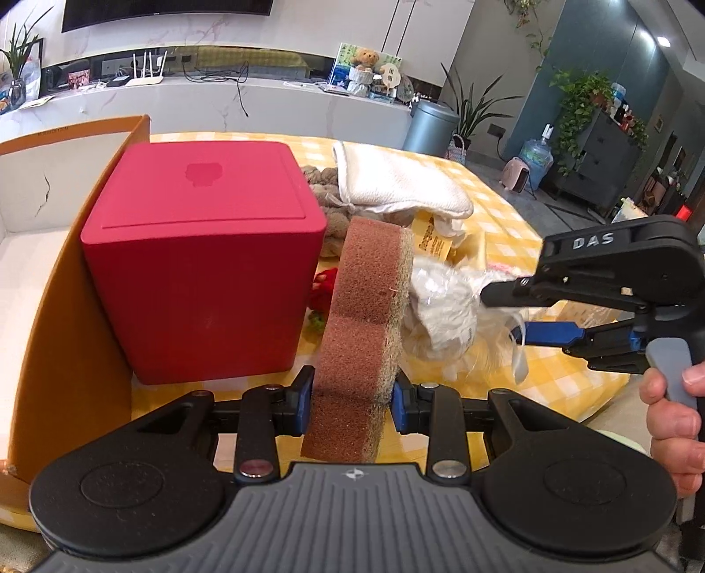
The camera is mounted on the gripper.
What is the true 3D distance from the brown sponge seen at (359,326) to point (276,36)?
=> The Euclidean distance from the brown sponge seen at (359,326) to point (276,36) measures 1.866 m.
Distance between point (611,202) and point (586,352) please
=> Point (611,202) and point (586,352) sit about 3.740 m from each other.
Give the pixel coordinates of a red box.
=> (203,260)
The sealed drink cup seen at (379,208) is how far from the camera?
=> I don't see a sealed drink cup.
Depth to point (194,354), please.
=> The photo places point (194,354) at a depth of 0.176 m.
